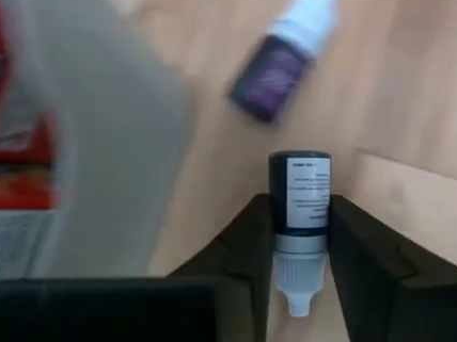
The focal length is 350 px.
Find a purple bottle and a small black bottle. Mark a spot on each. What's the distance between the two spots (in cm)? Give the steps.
Purple bottle: pixel (281, 64), depth ≈ 10.1 cm
Small black bottle: pixel (298, 199), depth ≈ 9.3 cm
Difference in the image plane ≈ 3.9 cm
Depth difference = 10.1 - 9.3 = 0.8 cm
Total distance = √(difference in the image plane² + depth difference²) = √(3.9² + 0.8²) = 4.0 cm
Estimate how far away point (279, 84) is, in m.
0.102
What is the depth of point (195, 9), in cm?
12.1
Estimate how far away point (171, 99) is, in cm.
10.8
